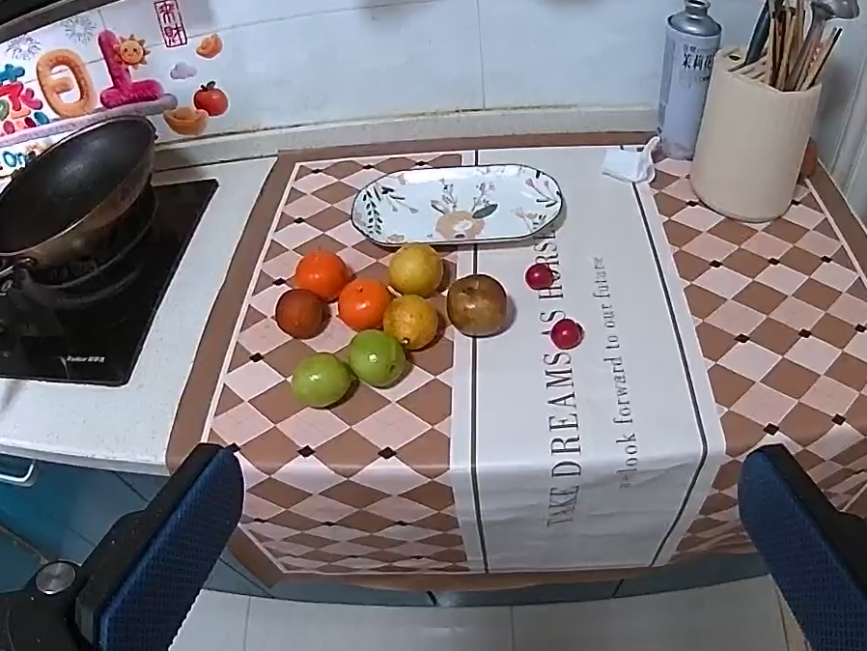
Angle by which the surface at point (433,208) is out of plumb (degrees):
89°
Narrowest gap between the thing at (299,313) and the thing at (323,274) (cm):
1.6 cm
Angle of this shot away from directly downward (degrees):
40°
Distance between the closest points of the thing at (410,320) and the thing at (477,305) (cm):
1.1 cm
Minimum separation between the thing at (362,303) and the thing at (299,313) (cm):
2.4 cm
